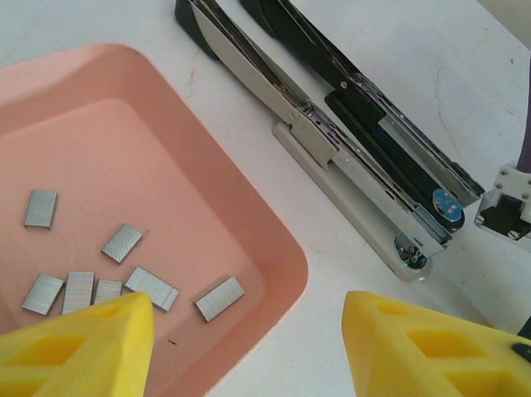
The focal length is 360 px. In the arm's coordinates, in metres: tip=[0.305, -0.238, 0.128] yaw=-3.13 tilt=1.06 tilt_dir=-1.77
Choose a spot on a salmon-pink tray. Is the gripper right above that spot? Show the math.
Salmon-pink tray: at (251, 222)
Going straight down, the gripper lands at: (176, 356)
Gap right in the image ~ 0.033 m
Gap up in the image ~ 0.068 m
Image right, in the arm's axes = (cos(yaw), sin(yaw)) = (cos(-3.13), sin(-3.13)) = (-1.000, -0.012)
Image up, in the arm's axes = (-sin(yaw), cos(yaw)) = (0.012, -1.000)
Move = gap right * image right + gap up * image up = 0.033 * (-1.000, -0.012) + 0.068 * (0.012, -1.000) = (-0.032, -0.068) m
Target = tip + move = (0.305, -0.238) + (-0.032, -0.068) = (0.273, -0.306) m
Length of the move = sqrt((-0.032)**2 + (-0.068)**2) = 0.075 m
Lined up (within 0.02 m)? 0.075 >= 0.02, so no
